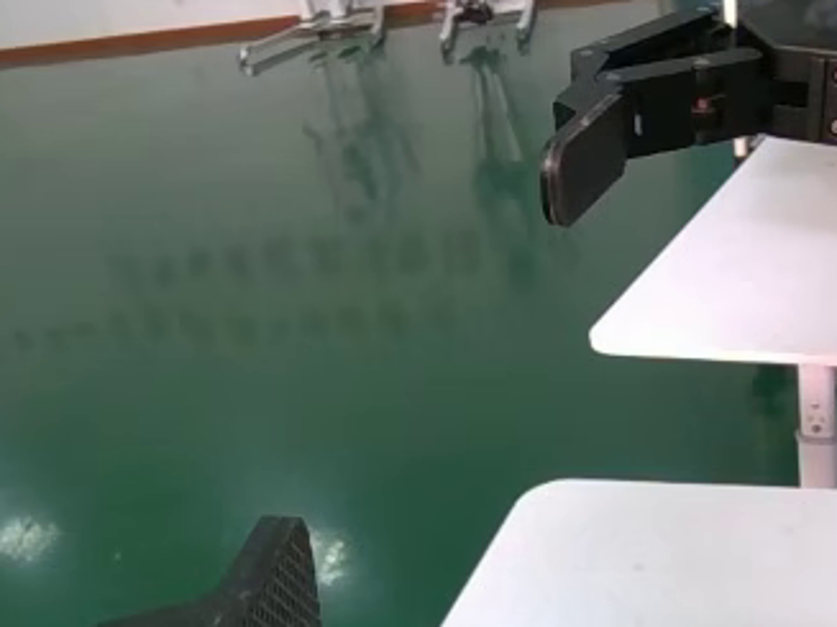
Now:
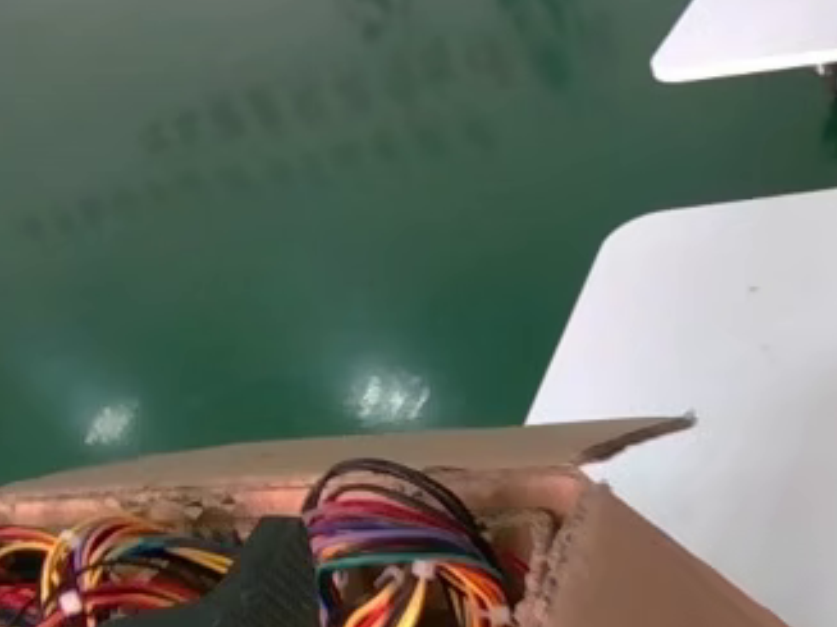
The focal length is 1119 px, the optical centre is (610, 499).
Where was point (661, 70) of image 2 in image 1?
[598, 342]
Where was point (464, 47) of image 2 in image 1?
[436, 250]
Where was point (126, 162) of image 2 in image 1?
[95, 303]
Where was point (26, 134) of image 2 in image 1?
[3, 259]
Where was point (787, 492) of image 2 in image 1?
out of view
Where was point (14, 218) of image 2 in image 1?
out of view
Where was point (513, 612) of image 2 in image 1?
out of view
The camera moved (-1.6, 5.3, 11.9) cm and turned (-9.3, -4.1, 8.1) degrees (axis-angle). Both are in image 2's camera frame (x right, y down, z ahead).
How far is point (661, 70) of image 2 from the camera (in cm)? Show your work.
In image 1: (598, 342)
Lens distortion: small
Without the rotation = (598, 342) rotated by (9.3, 4.1, -8.1) degrees = (643, 149)
Parallax in y = 149 - 70 = 79 px
Pixels from centre = 149 - 499 = -350 px
Depth = (focal length · move down - pixels from centre · move ahead) / parallax = (1119 · 5.3 - (-350) · 11.9) / 79 = (5930.7 - (-4165)) / 79 = 10095.7 / 79 = 127.8 cm
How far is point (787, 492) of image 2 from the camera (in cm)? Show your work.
In image 1: out of view, so can't triangulate
Depth by eye ≈ 69.3 cm
